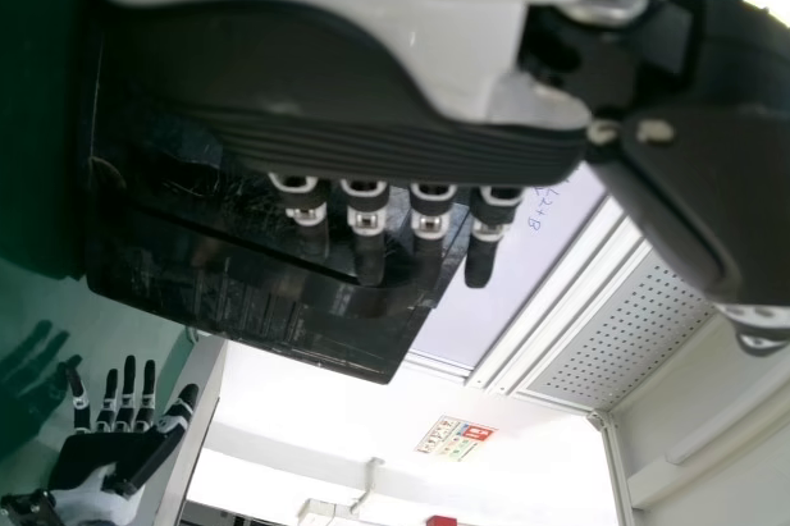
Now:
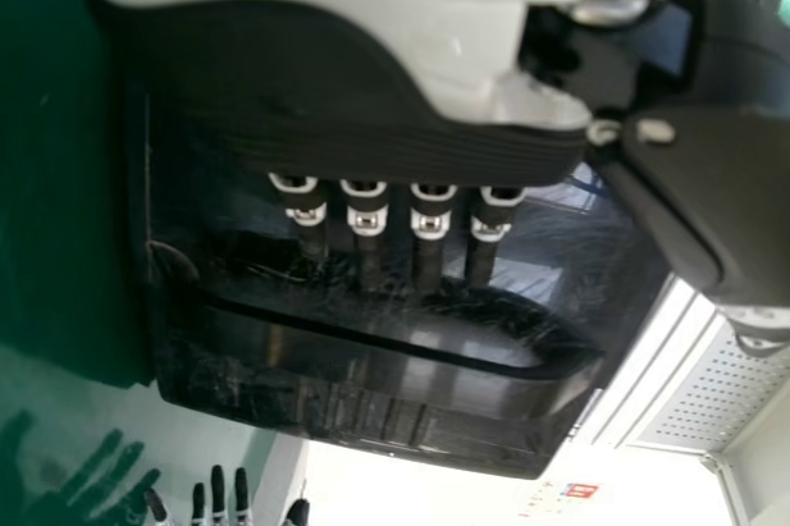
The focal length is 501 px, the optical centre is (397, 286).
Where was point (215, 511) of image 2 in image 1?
[125, 393]
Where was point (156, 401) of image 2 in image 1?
[84, 293]
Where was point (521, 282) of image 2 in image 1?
hidden
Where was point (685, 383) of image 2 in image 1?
[575, 341]
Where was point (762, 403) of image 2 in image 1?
[650, 372]
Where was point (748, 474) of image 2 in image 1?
[630, 435]
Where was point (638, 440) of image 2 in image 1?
[528, 390]
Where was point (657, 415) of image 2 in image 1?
[547, 368]
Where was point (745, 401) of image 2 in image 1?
[633, 367]
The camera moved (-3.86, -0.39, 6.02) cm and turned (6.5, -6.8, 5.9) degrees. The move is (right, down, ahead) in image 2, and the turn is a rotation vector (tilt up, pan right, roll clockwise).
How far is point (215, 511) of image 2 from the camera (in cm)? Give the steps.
Match in image 1: (125, 393)
Lens distortion: too large to triangulate
Estimated depth ~ 32.5 cm
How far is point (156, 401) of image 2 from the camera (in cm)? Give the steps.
Match in image 1: (84, 293)
Lens distortion: too large to triangulate
Estimated depth ~ 29.9 cm
